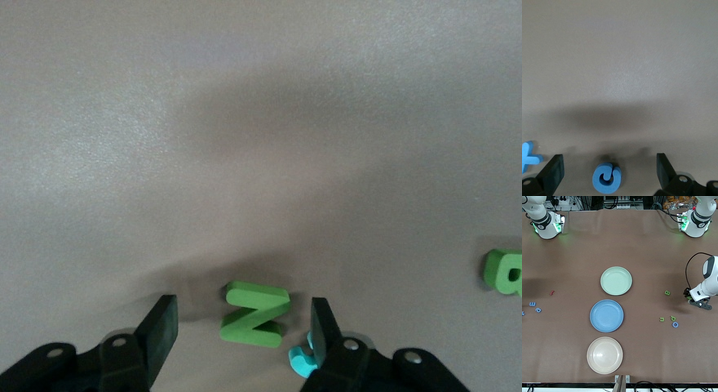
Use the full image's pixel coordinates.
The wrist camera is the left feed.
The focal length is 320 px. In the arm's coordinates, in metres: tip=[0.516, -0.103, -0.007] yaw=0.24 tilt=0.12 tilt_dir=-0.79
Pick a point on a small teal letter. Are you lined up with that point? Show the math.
Small teal letter: pixel (301, 357)
Where the gripper would land: (243, 319)
Gap right in the picture ≈ 0.029 m
Gap up in the picture ≈ -0.019 m
Picture right, in the arm's axes = (cos(yaw), sin(yaw)) = (cos(0.24), sin(0.24)) = (0.971, 0.238)
Picture up, in the arm's axes = (-sin(yaw), cos(yaw)) = (-0.238, 0.971)
Move = gap right · picture right + gap up · picture up = 0.029 · (0.971, 0.238) + (-0.019) · (-0.238, 0.971) = (0.033, -0.012) m
New position = tip + move = (0.516, -0.103) + (0.033, -0.012) = (0.549, -0.115) m
Distance to move = √(0.033² + (-0.012)²) = 0.035 m
Lined up (within 0.02 m)? 0.035 ≥ 0.02, so no
